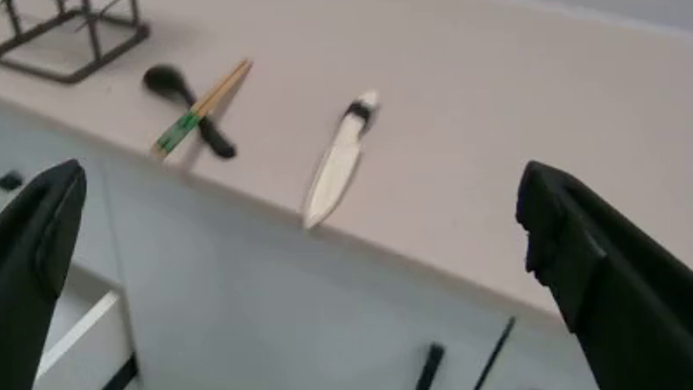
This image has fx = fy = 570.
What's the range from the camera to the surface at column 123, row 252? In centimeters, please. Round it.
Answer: roughly 59 centimeters
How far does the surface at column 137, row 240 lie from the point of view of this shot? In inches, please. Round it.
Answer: roughly 22 inches
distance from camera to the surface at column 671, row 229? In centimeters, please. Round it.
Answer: roughly 48 centimeters
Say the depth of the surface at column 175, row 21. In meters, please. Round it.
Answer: roughly 0.69 meters
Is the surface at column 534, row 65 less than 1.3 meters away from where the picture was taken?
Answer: yes
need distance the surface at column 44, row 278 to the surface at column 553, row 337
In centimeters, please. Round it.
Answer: roughly 38 centimeters
